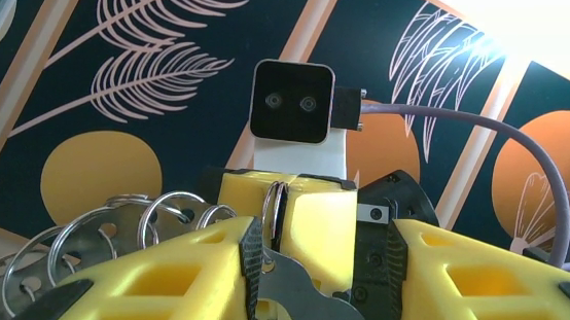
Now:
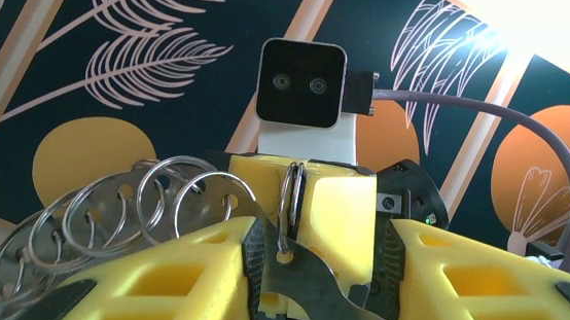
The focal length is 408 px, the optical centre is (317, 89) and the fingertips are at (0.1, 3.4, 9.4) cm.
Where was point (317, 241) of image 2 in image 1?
[298, 252]
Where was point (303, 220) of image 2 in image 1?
[285, 234]
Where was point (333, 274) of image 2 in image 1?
[314, 283]
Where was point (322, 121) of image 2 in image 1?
[312, 138]
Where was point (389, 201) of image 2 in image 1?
[376, 212]
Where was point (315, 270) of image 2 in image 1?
[299, 278]
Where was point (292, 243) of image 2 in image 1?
[275, 254]
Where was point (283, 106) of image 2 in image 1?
[276, 123]
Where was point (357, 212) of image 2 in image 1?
[337, 226]
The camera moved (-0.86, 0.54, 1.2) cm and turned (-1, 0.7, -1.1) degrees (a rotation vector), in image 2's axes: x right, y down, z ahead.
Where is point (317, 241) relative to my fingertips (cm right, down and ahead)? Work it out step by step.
In image 1: (298, 252)
Lens distortion: small
With the camera's turn undone = (298, 252) rotated by (1, -0.7, 1.1) degrees = (290, 243)
Shift in x = 290 - 317 = -27 px
Pixels from centre = 290 - 317 = -27 px
Depth = (focal length × move right - pixels from centre × move ahead) / shift = (408 × (-0.86) - (-27) × 1.2) / (-27) = (-350.88 - (-32.4)) / (-27) = -318.48 / (-27) = 11.8 cm
Right of the camera = (x - centre x) × depth / focal length = (317 - 317) × 11.8 / 408 = 0.0 cm
Down from the camera = (y - centre y) × depth / focal length = (241 - 89) × 11.8 / 408 = 4.4 cm
From the fingertips = (right, down, depth) - fingertips = (0.0, 4.4, 11.8) - (0.1, 3.4, 9.4) = (-0.1, 1.0, 2.4) cm
Between the fingers? no
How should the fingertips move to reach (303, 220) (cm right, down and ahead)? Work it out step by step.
In image 1: (285, 234)
Lens distortion: small
With the camera's turn undone = (285, 234) rotated by (1, -0.7, 1.1) degrees = (277, 225)
Shift in x = 277 - 303 = -26 px
Pixels from centre = 277 - 317 = -40 px
Depth = (focal length × move right - pixels from centre × move ahead) / shift = (408 × (-0.86) - (-40) × 1.2) / (-26) = (-350.88 - (-48)) / (-26) = -302.88 / (-26) = 11.6 cm
Right of the camera = (x - centre x) × depth / focal length = (303 - 317) × 11.6 / 408 = -0.4 cm
Down from the camera = (y - centre y) × depth / focal length = (220 - 89) × 11.6 / 408 = 3.7 cm
From the fingertips = (right, down, depth) - fingertips = (-0.4, 3.7, 11.6) - (0.1, 3.4, 9.4) = (-0.5, 0.3, 2.2) cm
Between the fingers? no
